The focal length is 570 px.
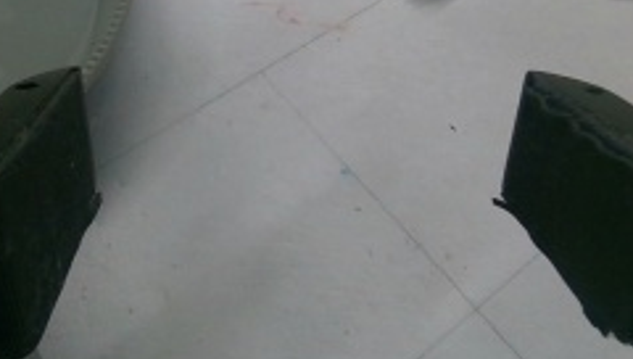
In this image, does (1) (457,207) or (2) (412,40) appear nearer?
(1) (457,207)

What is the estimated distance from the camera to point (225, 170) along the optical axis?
0.164m

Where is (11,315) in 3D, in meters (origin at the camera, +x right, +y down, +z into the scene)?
(-0.041, 0.018, 0.074)

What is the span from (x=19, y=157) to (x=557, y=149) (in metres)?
0.080

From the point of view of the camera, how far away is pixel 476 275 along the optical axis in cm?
15.6

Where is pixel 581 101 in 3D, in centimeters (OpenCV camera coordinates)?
(4.1, -1.2, 9.2)

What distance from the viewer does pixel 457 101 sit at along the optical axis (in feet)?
0.591

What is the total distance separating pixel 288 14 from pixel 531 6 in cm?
8.3

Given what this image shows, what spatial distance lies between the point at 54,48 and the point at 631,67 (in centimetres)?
18.6

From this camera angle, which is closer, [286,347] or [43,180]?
[43,180]

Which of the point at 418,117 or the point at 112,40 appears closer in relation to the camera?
the point at 112,40

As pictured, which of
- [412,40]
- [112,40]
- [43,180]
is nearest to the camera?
[43,180]

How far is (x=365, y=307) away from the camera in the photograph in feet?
0.493

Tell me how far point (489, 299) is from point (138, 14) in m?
0.140

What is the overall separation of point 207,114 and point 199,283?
5.2 centimetres

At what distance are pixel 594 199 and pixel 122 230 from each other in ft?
0.381

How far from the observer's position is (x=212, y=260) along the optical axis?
152 millimetres

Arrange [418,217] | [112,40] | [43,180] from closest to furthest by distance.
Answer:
[43,180] < [112,40] < [418,217]

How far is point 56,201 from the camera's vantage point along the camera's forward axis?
85mm

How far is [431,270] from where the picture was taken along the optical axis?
0.156 meters

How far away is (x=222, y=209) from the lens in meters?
0.159

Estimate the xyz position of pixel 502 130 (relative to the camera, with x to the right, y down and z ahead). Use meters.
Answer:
(0.055, -0.015, 0.176)

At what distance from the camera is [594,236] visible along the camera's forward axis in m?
0.087
